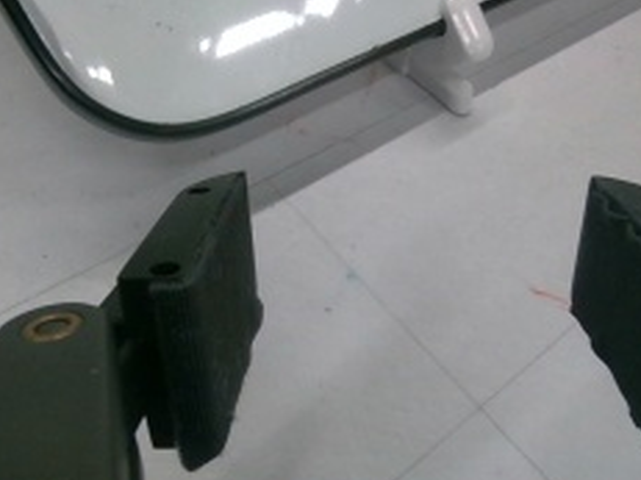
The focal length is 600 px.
Query: I want to know how far the point at column 126, row 156 is from the camera.
(A) 31.4 cm
(B) 19.2 cm
Result: (B) 19.2 cm
Query: Give me the depth of the point at column 511, row 134.
(A) 20.8 cm
(B) 40.9 cm
Result: (A) 20.8 cm
Query: checking depth order, the point at column 12, row 148 or the point at column 81, row 73 nearer the camera?
(A) the point at column 12, row 148
(B) the point at column 81, row 73
Result: (B) the point at column 81, row 73
Query: Work out how far the point at column 126, row 156 is from the point at column 81, row 73.
(A) 4.8 cm
(B) 8.7 cm
(C) 2.7 cm
Result: (A) 4.8 cm
Query: The point at column 511, row 134 from the point at column 475, row 353, distance?
(A) 8.9 cm
(B) 4.3 cm
Result: (A) 8.9 cm
